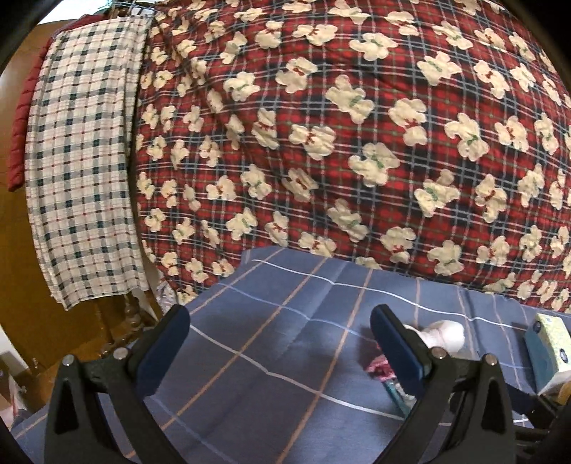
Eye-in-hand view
Is the separation between the spot at column 227, row 246 and the camera under 100 cm?
a. Yes
b. No
Answer:
a
Is the spot at column 323, row 349 located more distant from the camera compared to the spot at column 300, row 200?
a. No
b. Yes
Answer:
a
If I'm looking through this camera, how far away is the spot at column 378, row 130?
a. 48 cm
b. 26 cm
Answer:
b
How much distance separates the camera from the spot at column 161, row 109?
a. 26 cm
b. 45 cm
c. 139 cm
d. 79 cm
Answer:
b
What's the depth to the spot at column 235, row 422?
a. 13 cm
b. 28 cm
Answer:
a
Could you work out the distance between the spot at column 323, row 349 and the spot at column 161, row 109?
a. 65 cm
b. 34 cm
Answer:
a
Give me the depth of the spot at column 404, row 152.
a. 26 cm
b. 120 cm
c. 258 cm
d. 56 cm
Answer:
a
